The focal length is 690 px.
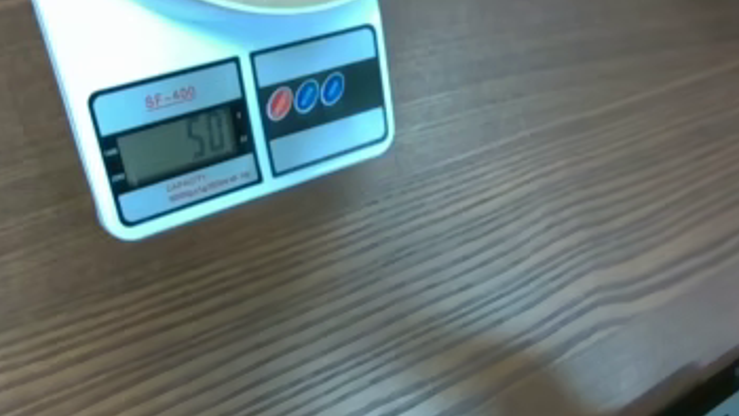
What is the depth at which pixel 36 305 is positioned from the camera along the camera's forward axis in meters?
0.263

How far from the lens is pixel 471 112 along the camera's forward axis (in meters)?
0.399

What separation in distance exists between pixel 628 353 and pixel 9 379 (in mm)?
402

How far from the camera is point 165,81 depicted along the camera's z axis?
271mm

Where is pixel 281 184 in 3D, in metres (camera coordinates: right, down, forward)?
(-0.041, -0.010, 0.313)

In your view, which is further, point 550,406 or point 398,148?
point 550,406

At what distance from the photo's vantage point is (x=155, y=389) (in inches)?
11.60

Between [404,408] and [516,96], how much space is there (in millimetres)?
190

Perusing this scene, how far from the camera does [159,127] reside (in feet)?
0.894

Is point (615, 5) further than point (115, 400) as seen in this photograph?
Yes

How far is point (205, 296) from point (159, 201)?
5.5 cm

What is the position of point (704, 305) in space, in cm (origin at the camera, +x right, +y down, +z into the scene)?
(24.3, 7.3, 54.2)

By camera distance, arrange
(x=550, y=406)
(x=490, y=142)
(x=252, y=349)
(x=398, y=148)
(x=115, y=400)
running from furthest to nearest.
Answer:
(x=550, y=406) → (x=490, y=142) → (x=398, y=148) → (x=252, y=349) → (x=115, y=400)

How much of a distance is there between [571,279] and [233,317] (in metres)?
0.235

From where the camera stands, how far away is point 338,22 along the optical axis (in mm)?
318

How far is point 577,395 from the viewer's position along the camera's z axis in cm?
46.7

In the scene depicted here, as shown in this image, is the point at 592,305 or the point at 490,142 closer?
the point at 490,142

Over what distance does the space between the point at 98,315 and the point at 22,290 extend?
34mm

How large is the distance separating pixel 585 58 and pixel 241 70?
0.244 meters

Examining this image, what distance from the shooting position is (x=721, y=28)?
0.530 metres

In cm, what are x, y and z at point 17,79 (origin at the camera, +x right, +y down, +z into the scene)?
(-13.9, -5.2, 25.7)

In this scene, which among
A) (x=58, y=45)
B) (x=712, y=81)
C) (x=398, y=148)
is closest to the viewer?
(x=58, y=45)

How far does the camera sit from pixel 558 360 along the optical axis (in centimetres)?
45.4
